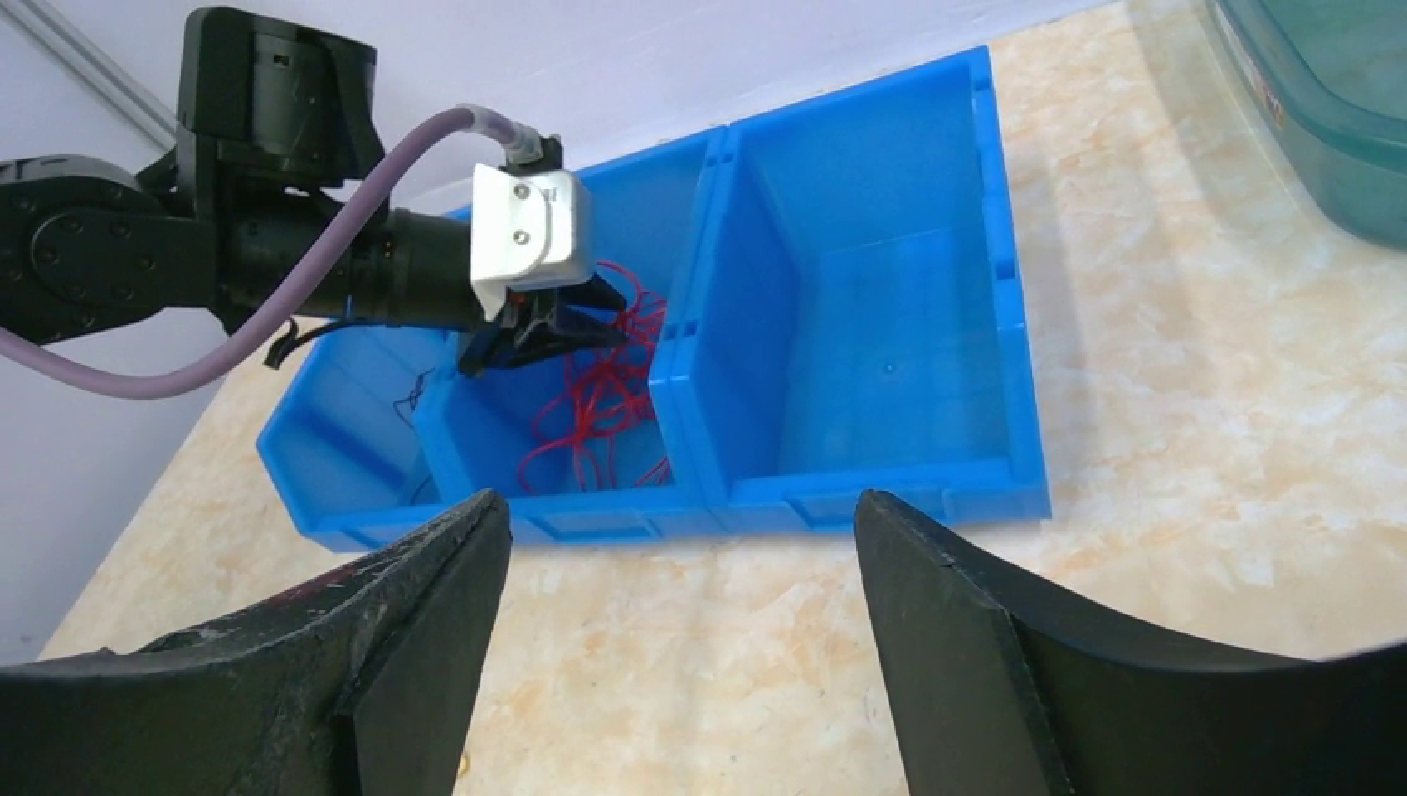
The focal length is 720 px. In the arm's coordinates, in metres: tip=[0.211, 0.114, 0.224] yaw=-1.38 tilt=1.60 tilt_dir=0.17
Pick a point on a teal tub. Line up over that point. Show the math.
Teal tub: at (1328, 100)
Spot straight below the gripper: (909, 770)
Offset right in the image ≈ 0.244 m
Offset up in the image ≈ 0.214 m
Image right, in the arm's axes = (cos(yaw), sin(yaw)) = (cos(-1.38), sin(-1.38)) = (0.190, -0.982)
Image up, in the arm's axes = (-sin(yaw), cos(yaw)) = (0.982, 0.190)
Move = offset right · image right + offset up · image up = 0.244 · (0.190, -0.982) + 0.214 · (0.982, 0.190) = (0.257, -0.199) m
New position = tip + move = (0.211, 0.114) + (0.257, -0.199) = (0.468, -0.085) m
Length of the move = √(0.257² + (-0.199)²) = 0.325 m
Lined up to begin with (within 0.02 m)? 0.325 ≥ 0.02, so no
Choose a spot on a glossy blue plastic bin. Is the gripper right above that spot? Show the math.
Glossy blue plastic bin: at (880, 332)
Spot straight below the gripper: (909, 770)
Offset right in the image ≈ 0.032 m (measured in the arm's xy plane; from this camera angle, the point appears left of the landing spot)
Offset up in the image ≈ 0.240 m
Image right, in the arm's axes = (cos(yaw), sin(yaw)) = (cos(-1.38), sin(-1.38)) = (0.190, -0.982)
Image up, in the arm's axes = (-sin(yaw), cos(yaw)) = (0.982, 0.190)
Move = offset right · image right + offset up · image up = 0.032 · (0.190, -0.982) + 0.240 · (0.982, 0.190) = (0.242, 0.014) m
New position = tip + move = (0.211, 0.114) + (0.242, 0.014) = (0.453, 0.128) m
Length of the move = √(0.242² + 0.014²) = 0.242 m
Lined up (within 0.02 m)? 0.242 ≥ 0.02, so no
